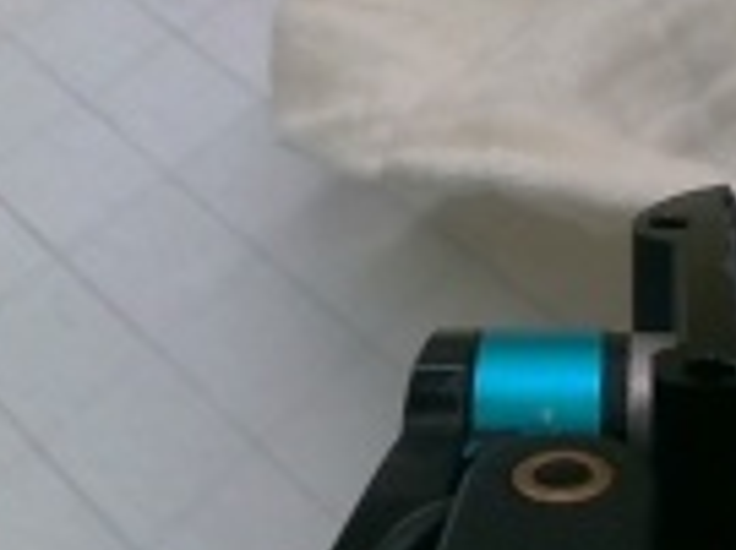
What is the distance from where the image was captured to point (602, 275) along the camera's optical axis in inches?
6.57

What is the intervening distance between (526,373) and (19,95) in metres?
0.149

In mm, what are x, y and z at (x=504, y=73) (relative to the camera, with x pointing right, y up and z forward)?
(20, 29, 172)

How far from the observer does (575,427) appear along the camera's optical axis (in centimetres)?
8.3

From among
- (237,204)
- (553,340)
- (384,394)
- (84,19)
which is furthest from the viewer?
(84,19)

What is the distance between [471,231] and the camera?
17.7 cm

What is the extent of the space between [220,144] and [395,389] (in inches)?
2.17

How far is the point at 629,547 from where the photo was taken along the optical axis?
6.4 cm

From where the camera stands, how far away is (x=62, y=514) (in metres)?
0.167

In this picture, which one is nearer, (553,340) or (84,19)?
(553,340)

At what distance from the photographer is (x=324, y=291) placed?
178mm

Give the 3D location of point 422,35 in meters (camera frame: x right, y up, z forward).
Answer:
(0.009, 0.036, 0.180)

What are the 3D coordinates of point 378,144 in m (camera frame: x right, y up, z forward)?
(0.002, 0.019, 0.171)

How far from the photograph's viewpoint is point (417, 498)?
3.14 inches

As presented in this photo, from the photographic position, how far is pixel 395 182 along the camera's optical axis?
0.607 feet

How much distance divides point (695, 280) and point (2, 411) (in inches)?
4.62

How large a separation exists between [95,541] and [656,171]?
0.283 ft

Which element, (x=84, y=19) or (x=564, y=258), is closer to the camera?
(x=564, y=258)

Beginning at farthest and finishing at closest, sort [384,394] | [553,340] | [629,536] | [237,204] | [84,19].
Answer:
[84,19]
[237,204]
[384,394]
[553,340]
[629,536]

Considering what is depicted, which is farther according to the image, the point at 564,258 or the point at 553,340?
the point at 564,258

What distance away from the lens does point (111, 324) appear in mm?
183

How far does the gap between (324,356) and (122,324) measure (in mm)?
31

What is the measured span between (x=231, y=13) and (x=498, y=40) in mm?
58
